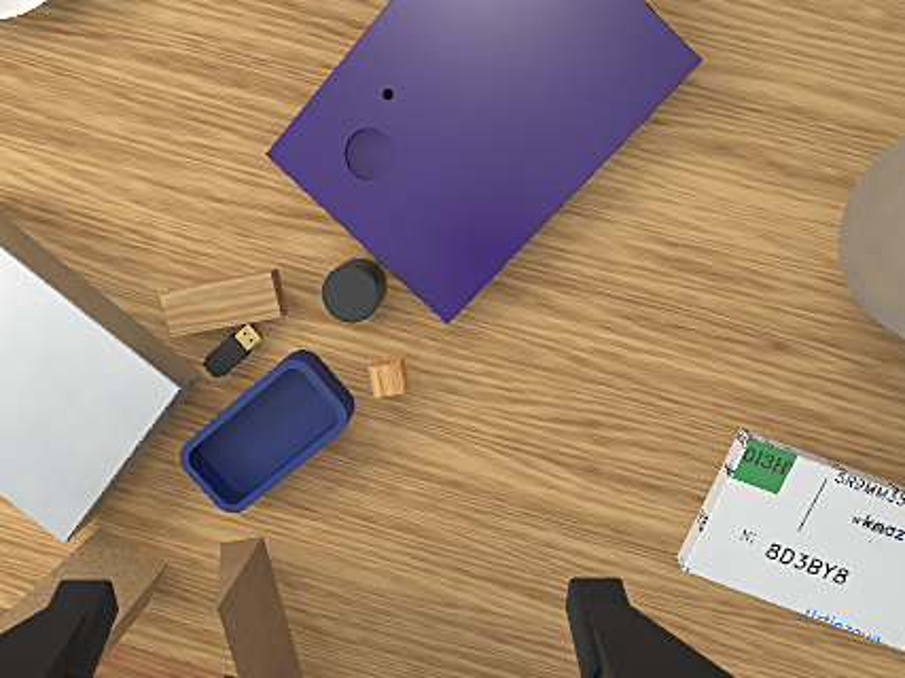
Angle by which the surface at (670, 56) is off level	0 degrees
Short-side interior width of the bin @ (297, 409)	4.3 centimetres
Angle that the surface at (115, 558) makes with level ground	90 degrees
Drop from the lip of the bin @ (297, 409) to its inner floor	1.9 centimetres
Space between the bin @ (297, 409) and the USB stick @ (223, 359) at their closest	1.6 centimetres
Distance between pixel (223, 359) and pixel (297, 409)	5.3 centimetres
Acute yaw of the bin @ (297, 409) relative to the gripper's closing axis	40 degrees
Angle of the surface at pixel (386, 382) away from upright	89 degrees
